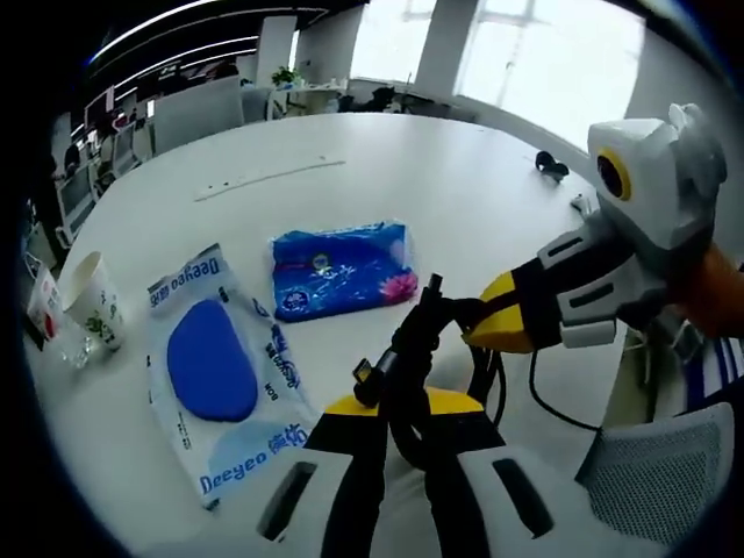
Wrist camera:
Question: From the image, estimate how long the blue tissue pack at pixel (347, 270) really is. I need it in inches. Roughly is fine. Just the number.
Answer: 5

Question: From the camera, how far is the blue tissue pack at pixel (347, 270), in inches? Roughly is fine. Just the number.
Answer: 9

